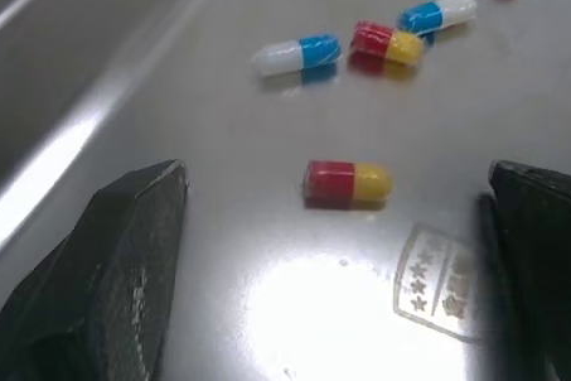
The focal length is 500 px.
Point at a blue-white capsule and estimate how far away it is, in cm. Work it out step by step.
Pixel: (311, 52)
Opposite edges: (252, 64), (340, 46)
Span in the image = √((340 - 252)² + (64 - 46)²) = 90 px
Real span ≈ 2.2 cm
Depth = focal length × real span / span in the image = 500 × 2.2 / 90 = 12.2 cm
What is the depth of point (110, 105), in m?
0.116
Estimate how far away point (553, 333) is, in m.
0.080
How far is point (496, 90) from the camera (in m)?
0.122
